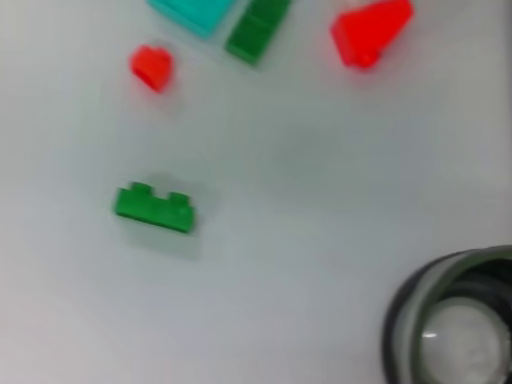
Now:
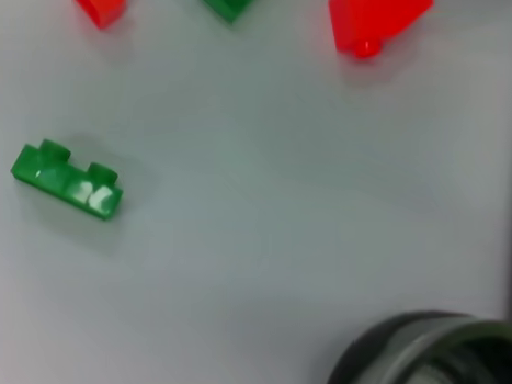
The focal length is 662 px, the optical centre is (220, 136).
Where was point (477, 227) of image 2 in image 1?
[491, 183]
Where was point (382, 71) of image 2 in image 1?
[384, 75]
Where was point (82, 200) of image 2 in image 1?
[167, 221]
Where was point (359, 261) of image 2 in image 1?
[395, 229]
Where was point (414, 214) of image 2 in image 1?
[434, 182]
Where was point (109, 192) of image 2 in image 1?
[186, 211]
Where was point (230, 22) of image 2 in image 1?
[253, 64]
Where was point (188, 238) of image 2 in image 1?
[254, 235]
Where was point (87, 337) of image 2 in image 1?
[193, 322]
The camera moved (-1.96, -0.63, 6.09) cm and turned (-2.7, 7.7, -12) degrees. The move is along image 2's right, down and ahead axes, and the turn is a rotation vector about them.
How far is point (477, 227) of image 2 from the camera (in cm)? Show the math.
Same point in image 1: (491, 183)
Lens distortion: small
Corrected for the turn = (491, 183) rotated by (2.7, -7.7, 12) degrees = (380, 194)
Disparity in x = 380 - 477 = -97 px
Pixels from centre = 380 - 220 = 160 px
Depth = (focal length * move right - pixels from centre * move ahead) / disparity = (662 * (-1.96) - 160 * 6.09) / (-97) = (-1297.52 - 974.4) / (-97) = -2271.92 / (-97) = 23.4 cm
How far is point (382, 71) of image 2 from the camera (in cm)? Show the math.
Same point in image 1: (384, 75)
Lens distortion: small
Corrected for the turn = (384, 75) rotated by (2.7, -7.7, 12) degrees = (305, 71)
Disparity in x = 305 - 382 = -77 px
Pixels from centre = 305 - 220 = 85 px
Depth = (focal length * move right - pixels from centre * move ahead) / disparity = (662 * (-1.96) - 85 * 6.09) / (-77) = (-1297.52 - 517.65) / (-77) = -1815.17 / (-77) = 23.6 cm
